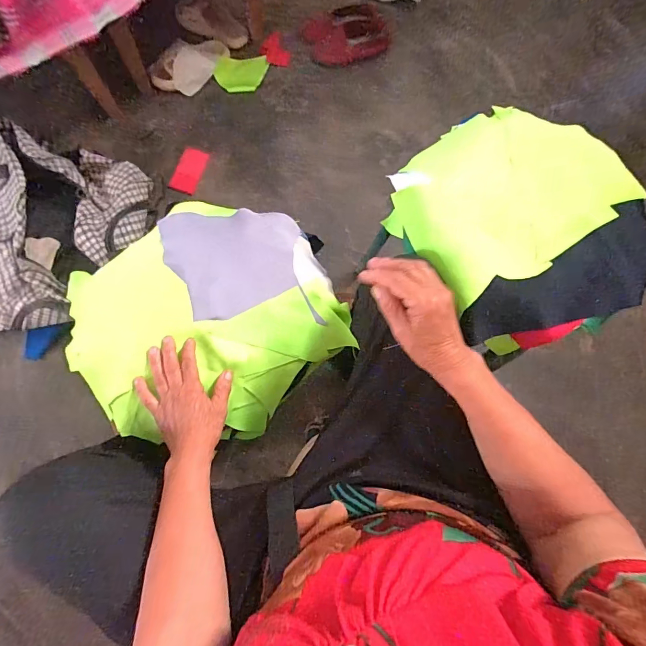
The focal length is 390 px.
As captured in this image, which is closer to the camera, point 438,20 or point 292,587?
point 292,587

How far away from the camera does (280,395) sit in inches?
22.91

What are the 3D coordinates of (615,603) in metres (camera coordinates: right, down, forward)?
(0.163, 0.157, 0.216)

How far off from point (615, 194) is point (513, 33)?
114.6cm

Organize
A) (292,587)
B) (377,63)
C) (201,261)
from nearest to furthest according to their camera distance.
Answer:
(292,587)
(201,261)
(377,63)

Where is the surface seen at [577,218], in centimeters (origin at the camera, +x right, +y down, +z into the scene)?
(33.8, -13.8, 51.2)

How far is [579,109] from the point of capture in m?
1.34

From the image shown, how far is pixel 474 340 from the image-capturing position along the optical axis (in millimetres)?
499

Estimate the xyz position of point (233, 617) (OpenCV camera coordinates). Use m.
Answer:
(-0.089, 0.293, 0.385)

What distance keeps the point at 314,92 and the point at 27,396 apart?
105.0 cm

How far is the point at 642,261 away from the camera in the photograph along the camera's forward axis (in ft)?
1.61

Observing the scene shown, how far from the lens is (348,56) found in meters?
1.12

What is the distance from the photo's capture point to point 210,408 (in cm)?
49.6

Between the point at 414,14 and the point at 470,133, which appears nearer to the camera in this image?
the point at 470,133

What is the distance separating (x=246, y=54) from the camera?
1090 millimetres

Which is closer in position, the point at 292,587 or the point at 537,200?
the point at 292,587

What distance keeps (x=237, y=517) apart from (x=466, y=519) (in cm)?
25.1

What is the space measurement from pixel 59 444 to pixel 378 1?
148.4 centimetres

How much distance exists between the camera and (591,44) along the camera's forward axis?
1.28 meters

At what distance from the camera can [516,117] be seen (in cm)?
54.3

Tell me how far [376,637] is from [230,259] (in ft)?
1.68

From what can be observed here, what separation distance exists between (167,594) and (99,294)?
43.3cm

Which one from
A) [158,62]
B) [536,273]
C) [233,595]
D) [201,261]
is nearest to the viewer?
[233,595]
